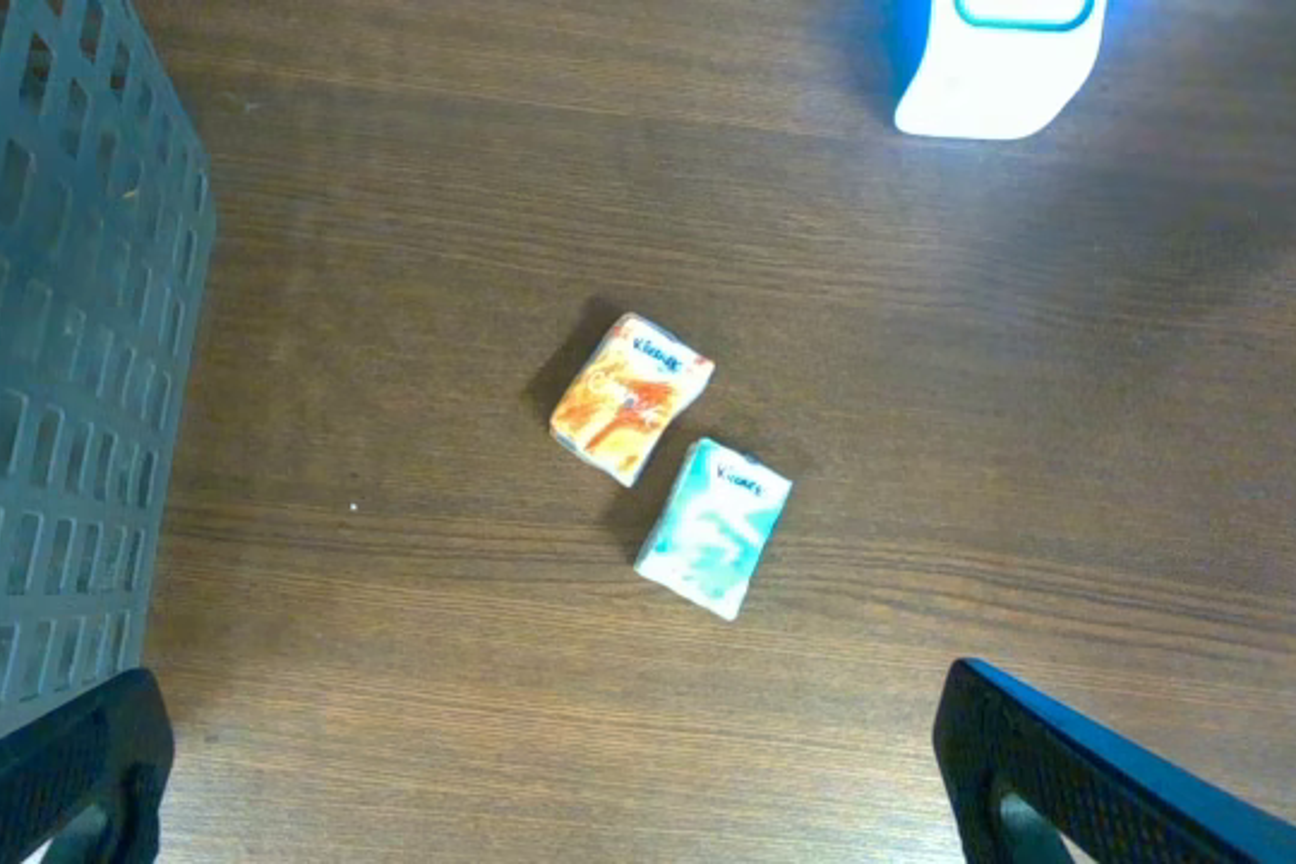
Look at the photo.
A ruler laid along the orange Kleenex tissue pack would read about 79 millimetres.
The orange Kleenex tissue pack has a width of 50 millimetres.
